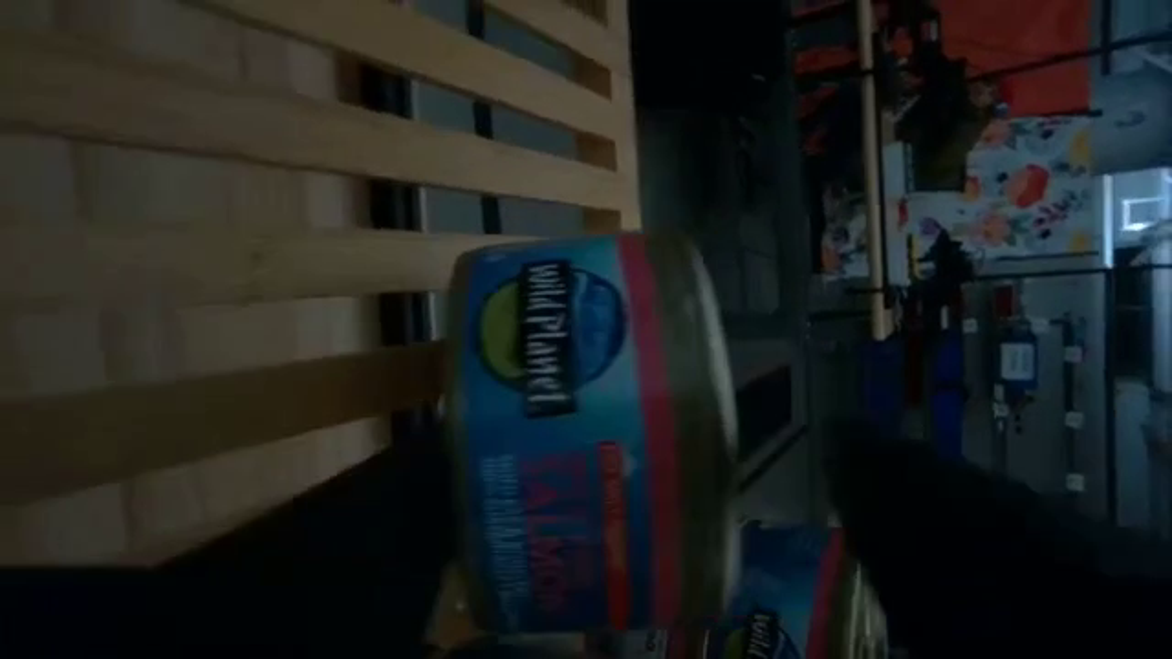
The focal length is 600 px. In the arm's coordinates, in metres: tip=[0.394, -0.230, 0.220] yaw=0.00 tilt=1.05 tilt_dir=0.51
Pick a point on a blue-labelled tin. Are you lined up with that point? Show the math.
Blue-labelled tin: at (575, 431)
Spot straight below the gripper: (406, 419)
Gap right in the image ≈ -0.020 m (measured in the arm's xy plane; from this camera angle, the point appears right of the landing spot)
Gap up in the image ≈ 0.002 m
Image right, in the arm's axes = (cos(yaw), sin(yaw)) = (cos(0.00), sin(0.00)) = (1.000, 0.000)
Image up, in the arm's axes = (-sin(yaw), cos(yaw)) = (0.000, 1.000)
Move = gap right · image right + gap up · image up = -0.020 · (1.000, 0.000) + 0.002 · (0.000, 1.000) = (-0.020, 0.002) m
New position = tip + move = (0.394, -0.230) + (-0.020, 0.002) = (0.374, -0.228) m
Length of the move = √((-0.020)² + 0.002²) = 0.02010 m
Lined up (within 0.02 m)? 0.02010 ≥ 0.02, so no
